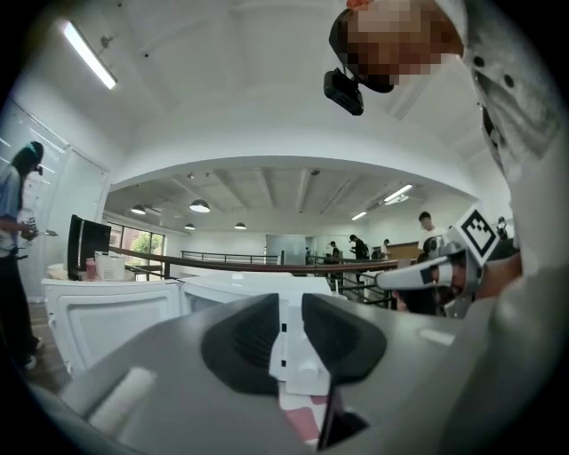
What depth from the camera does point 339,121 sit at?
1487 millimetres

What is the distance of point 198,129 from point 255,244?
14.053 ft

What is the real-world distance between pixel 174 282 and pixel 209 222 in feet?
19.14

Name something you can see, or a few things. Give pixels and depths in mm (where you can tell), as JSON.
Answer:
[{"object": "monitor", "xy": [84, 241]}, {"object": "long railing", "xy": [241, 259], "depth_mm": 5108}]

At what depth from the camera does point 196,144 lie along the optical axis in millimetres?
1420

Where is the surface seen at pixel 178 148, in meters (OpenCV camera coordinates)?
(-1.527, -1.108, 1.421)

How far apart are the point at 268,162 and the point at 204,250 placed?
5198mm

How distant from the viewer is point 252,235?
207.76 inches

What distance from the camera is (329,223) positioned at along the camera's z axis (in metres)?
5.32

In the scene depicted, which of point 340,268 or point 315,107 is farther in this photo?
point 315,107

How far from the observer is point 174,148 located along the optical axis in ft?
4.68

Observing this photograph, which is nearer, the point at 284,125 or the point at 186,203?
the point at 284,125

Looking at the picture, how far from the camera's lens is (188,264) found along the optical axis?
1171mm

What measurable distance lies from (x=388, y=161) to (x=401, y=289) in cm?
194.9

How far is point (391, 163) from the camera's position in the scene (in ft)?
4.54

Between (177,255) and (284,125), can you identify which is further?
(177,255)

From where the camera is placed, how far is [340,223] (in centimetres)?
532.8

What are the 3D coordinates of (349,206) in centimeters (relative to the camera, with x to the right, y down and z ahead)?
(251.9, -83.1, 504.9)
